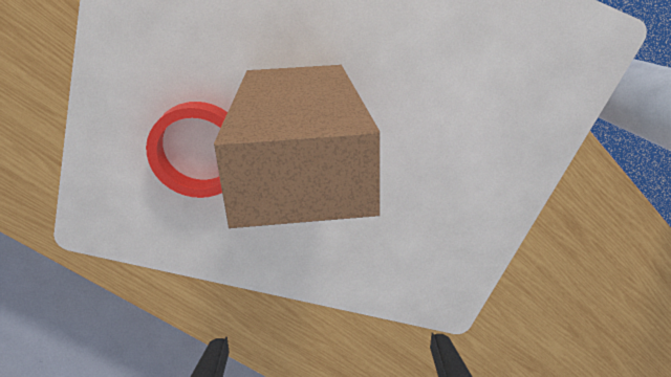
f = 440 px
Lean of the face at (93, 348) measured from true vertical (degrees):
0
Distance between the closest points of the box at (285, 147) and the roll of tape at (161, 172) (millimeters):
13
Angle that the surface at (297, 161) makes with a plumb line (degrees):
90
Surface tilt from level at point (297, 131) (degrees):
90
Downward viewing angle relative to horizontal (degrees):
64
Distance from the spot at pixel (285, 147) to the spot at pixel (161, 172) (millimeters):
246
